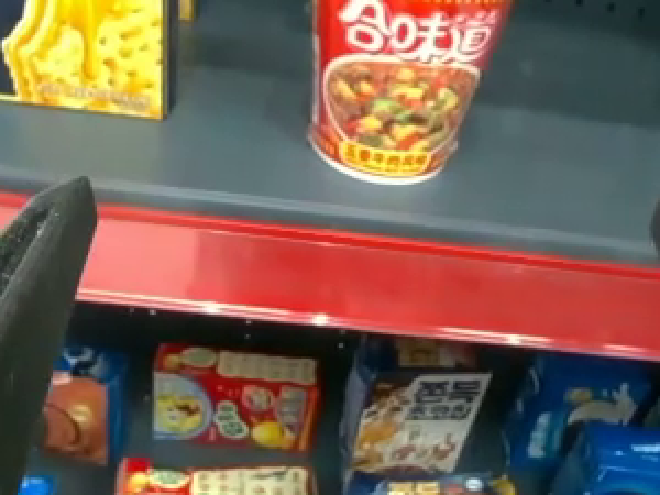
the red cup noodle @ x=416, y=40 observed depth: 280 mm
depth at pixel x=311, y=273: 299 mm
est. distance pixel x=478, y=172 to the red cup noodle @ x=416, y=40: 91 mm
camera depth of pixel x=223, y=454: 661 mm
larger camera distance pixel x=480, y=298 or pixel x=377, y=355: pixel x=377, y=355
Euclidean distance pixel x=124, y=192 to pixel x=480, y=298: 155 mm
